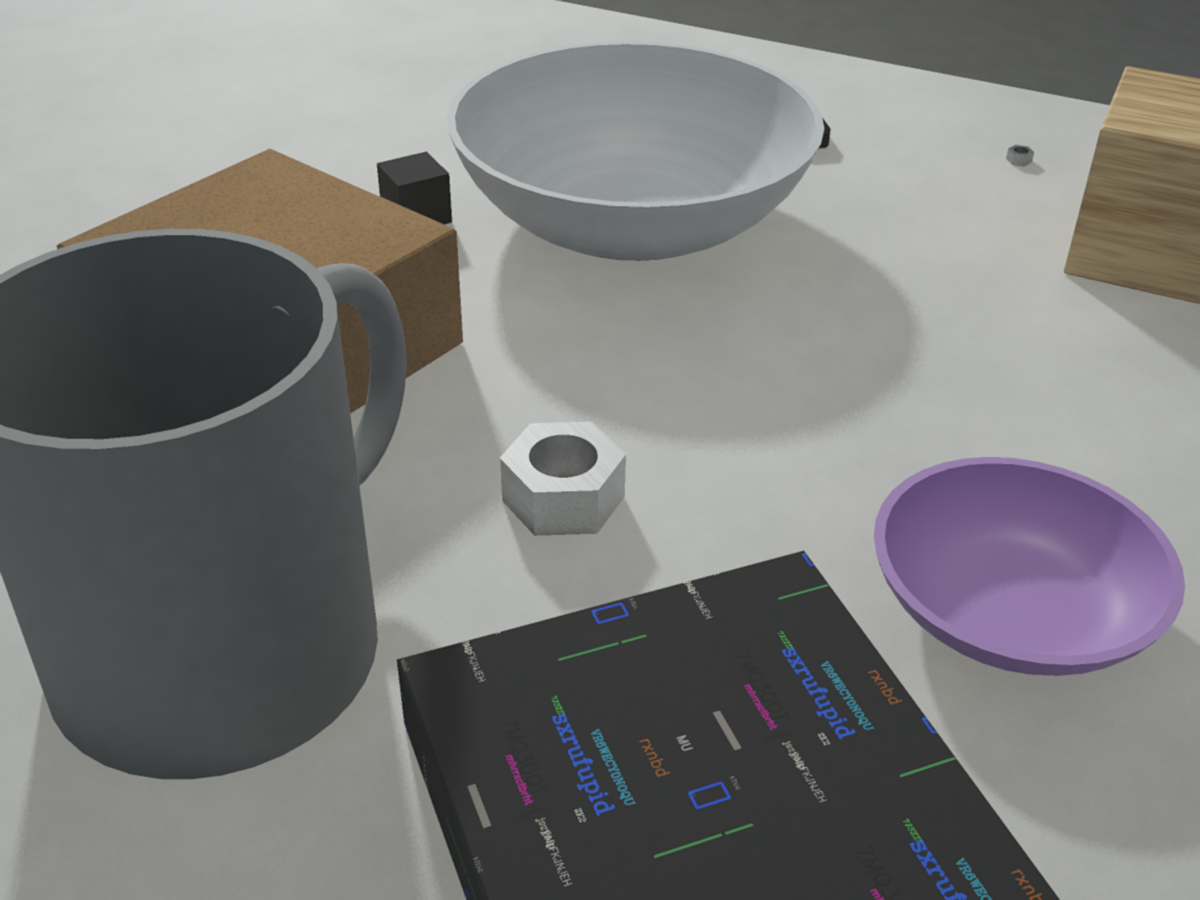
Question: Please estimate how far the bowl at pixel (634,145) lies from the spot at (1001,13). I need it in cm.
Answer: The bowl at pixel (634,145) and the spot at (1001,13) are 264.2 cm apart.

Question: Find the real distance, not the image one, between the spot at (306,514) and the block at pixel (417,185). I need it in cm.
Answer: Straight-line distance, the spot at (306,514) to the block at pixel (417,185): 25.0 cm.

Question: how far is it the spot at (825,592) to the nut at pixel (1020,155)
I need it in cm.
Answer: Between the spot at (825,592) and the nut at pixel (1020,155), the distance is 31.0 cm.

